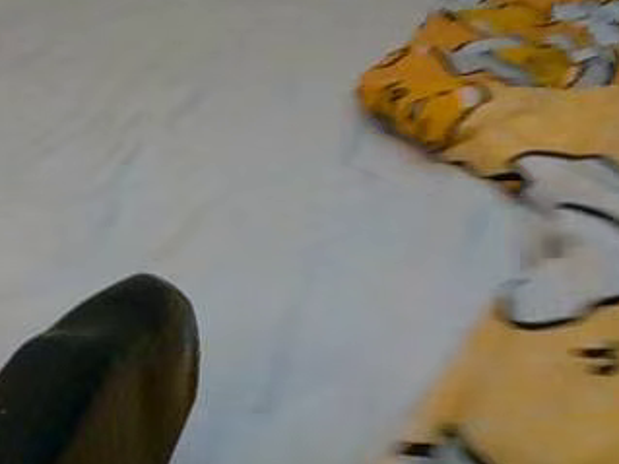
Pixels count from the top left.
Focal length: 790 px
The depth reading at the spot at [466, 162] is 553mm.
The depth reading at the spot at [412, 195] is 518mm.
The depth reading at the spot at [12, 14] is 972mm.
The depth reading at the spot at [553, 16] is 938mm.
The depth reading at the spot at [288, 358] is 399mm.
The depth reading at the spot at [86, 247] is 488mm.
